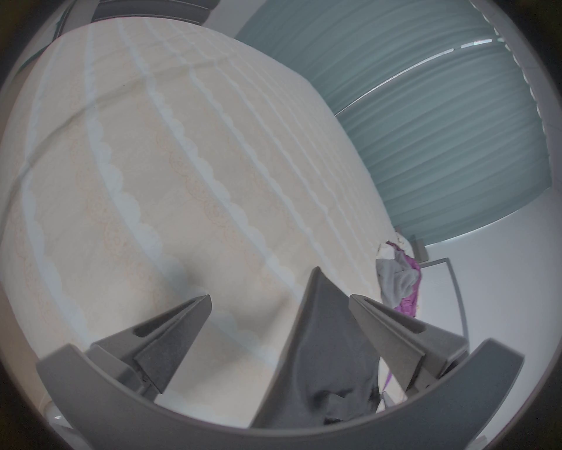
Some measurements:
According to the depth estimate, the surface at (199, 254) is 11.2 cm from the camera.
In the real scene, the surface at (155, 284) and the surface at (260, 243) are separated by 10.2 cm, point to point.
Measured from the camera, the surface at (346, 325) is 18.9 cm away.
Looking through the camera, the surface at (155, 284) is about 8.3 cm away.
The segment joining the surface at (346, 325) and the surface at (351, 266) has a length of 12.4 cm.
